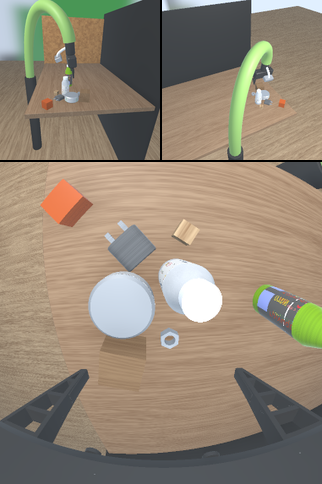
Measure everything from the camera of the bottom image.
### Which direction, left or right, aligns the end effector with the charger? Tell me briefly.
Should be left.

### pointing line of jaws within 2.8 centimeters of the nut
nope

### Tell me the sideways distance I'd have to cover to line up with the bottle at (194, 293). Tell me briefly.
Approximately 2.3 centimeters right.

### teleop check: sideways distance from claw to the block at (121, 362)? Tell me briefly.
Close to 5.2 centimeters left.

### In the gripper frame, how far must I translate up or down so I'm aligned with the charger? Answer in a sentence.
That's 9.2 centimeters up, gripper frame.

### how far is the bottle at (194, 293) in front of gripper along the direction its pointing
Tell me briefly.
About 2.5 centimeters.

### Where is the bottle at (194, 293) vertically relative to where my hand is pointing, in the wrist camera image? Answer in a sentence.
The bottle at (194, 293) is 4.8 centimeters up.

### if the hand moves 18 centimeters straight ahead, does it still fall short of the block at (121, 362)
nope

